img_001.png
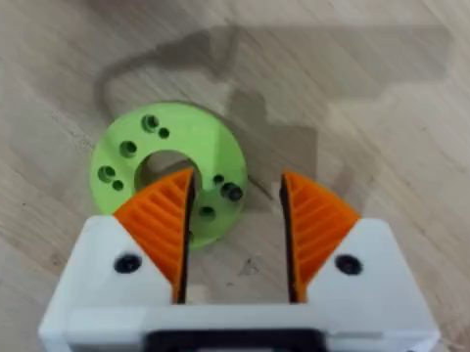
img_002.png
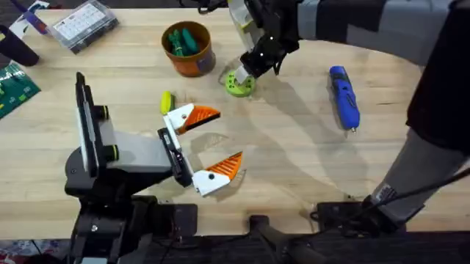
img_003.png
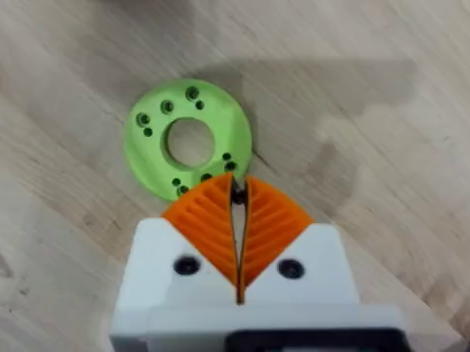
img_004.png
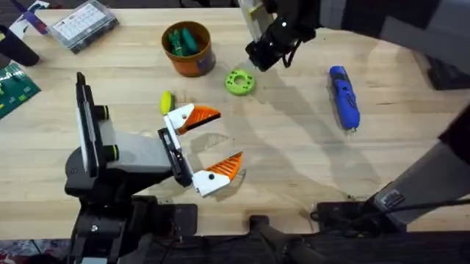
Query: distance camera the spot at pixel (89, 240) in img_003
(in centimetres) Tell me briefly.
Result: Estimated at 27.9 centimetres.
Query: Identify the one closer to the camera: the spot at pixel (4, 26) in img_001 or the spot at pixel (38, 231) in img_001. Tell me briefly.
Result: The spot at pixel (4, 26) in img_001, it seems.
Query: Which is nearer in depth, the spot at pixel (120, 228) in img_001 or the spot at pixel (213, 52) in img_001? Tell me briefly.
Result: The spot at pixel (120, 228) in img_001 is in front.
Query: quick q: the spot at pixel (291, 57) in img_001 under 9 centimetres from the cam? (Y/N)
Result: N
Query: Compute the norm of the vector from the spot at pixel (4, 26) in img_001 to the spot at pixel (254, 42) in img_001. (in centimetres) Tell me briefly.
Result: My estimate is 14.0 centimetres.
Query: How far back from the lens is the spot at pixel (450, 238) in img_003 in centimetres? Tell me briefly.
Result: Maybe 29.0 centimetres.
